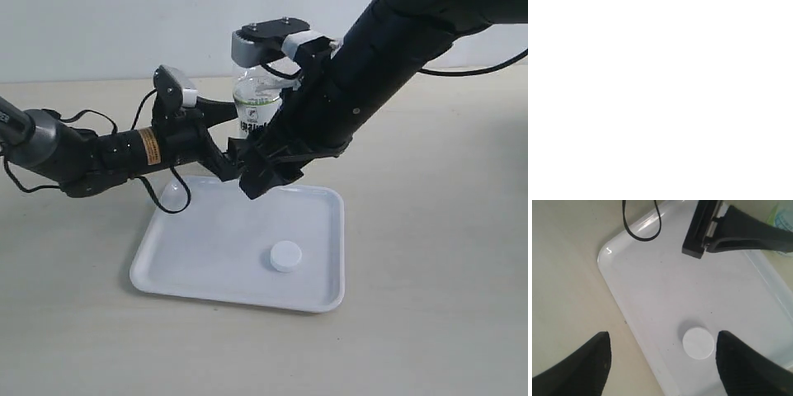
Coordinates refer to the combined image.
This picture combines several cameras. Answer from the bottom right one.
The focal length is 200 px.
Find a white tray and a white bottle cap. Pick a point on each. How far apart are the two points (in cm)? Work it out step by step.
White tray: pixel (654, 281), depth ≈ 30.1 cm
White bottle cap: pixel (699, 343), depth ≈ 27.0 cm
Gap across the image ≈ 10.3 cm
Depth gap = 30.1 − 27.0 = 3.1 cm
Total distance = √(gap across the image² + depth gap²) = √(10.3² + 3.1²) = 10.8 cm
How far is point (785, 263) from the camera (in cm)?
26.5
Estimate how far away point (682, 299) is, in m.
0.288
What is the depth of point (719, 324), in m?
0.272
